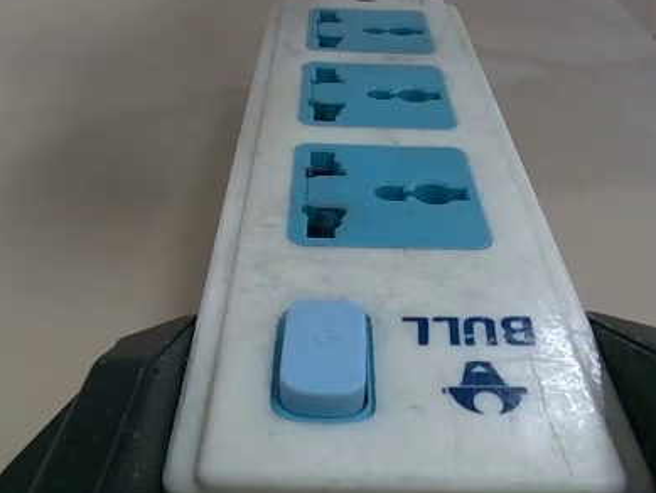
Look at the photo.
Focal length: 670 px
(1) What is the Euclidean distance between pixel 211,137 and pixel 191,465, in inches?
Solution: About 5.6 inches.
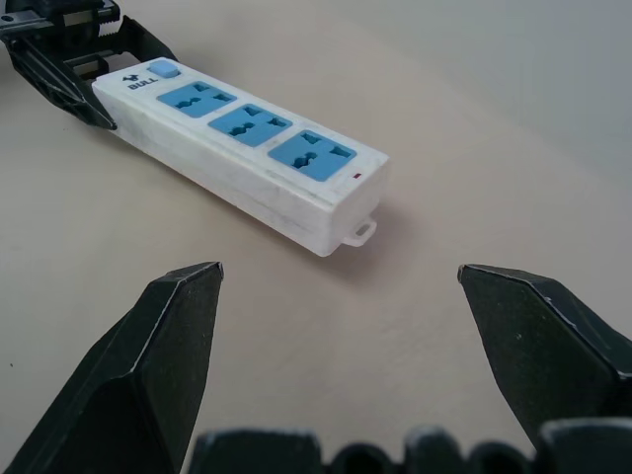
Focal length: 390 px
(2) What is the Euclidean distance between pixel 346,315 and pixel 77,56, in inches?
Solution: About 10.1 inches.
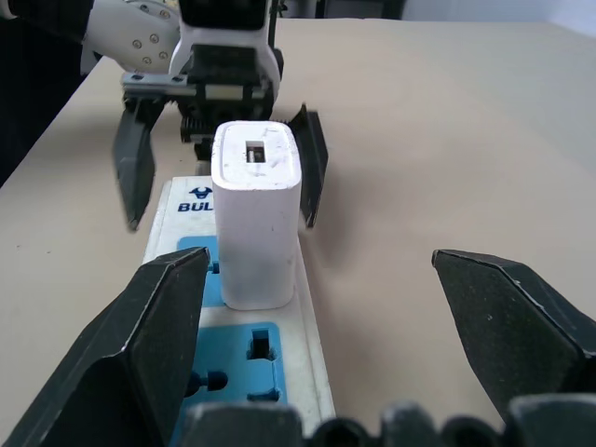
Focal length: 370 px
(3) What is the Euclidean distance between pixel 357,316 and pixel 229,98, in inches?
Solution: About 4.9 inches.
